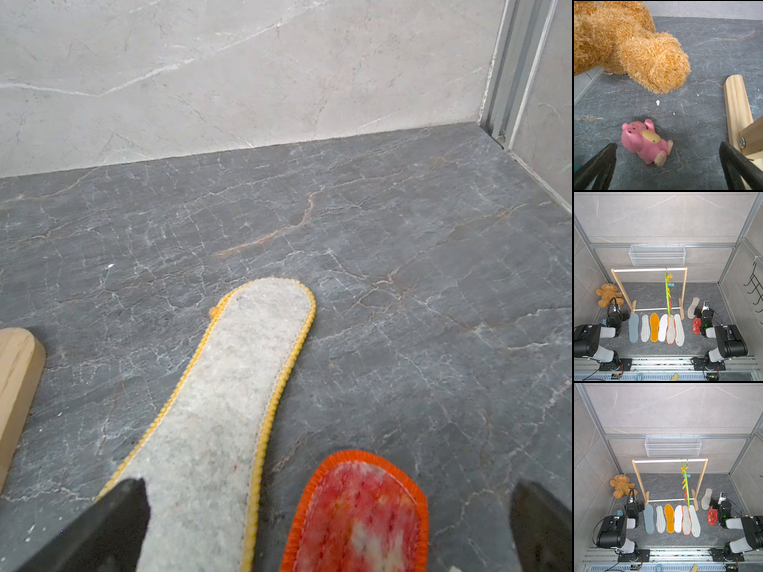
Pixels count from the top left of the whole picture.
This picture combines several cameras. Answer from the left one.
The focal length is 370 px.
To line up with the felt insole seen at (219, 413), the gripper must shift left.
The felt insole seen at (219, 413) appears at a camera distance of 19cm.
